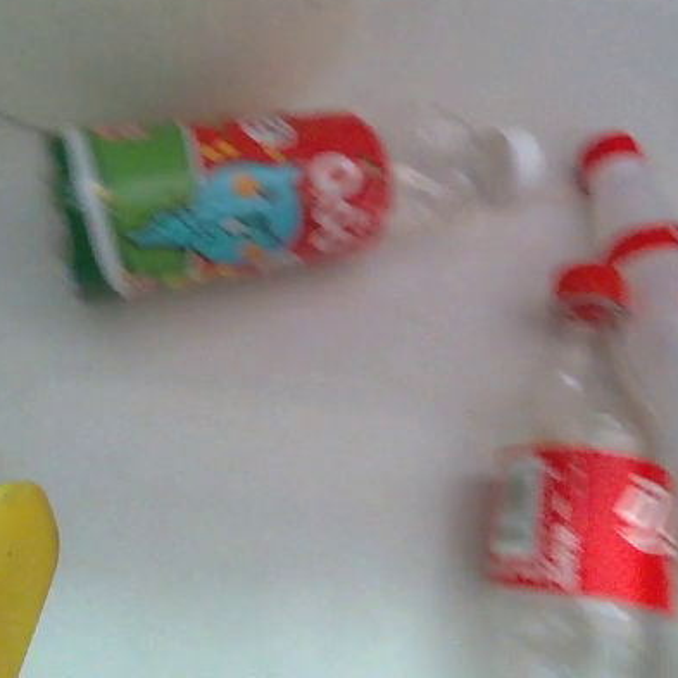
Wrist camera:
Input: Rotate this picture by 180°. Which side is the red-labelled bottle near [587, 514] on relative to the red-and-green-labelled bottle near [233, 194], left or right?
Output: left
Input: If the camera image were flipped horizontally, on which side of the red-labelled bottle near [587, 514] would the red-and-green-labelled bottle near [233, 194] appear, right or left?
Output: right
